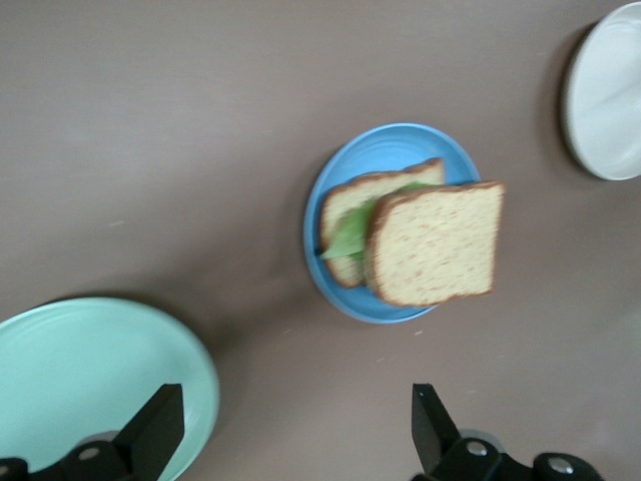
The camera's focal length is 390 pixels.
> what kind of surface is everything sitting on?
Plain grayish-brown surface
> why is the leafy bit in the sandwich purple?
It isn't purple, the leafy bit is green.
> the depth at the point at (434, 84) (inches)? Digits only.
15.7
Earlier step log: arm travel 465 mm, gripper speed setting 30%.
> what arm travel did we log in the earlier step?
The logged arm travel was 465 mm.
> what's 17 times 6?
17 times 6 is 102.
> Estimate the distance between the camera and the point at (533, 262). [inches] Digits only.
19.5
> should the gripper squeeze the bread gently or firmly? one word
Gently
> Say which is nearer to the lens: the blue plate at pixel (386, 149) or the point at (152, 198).
point at (152, 198)
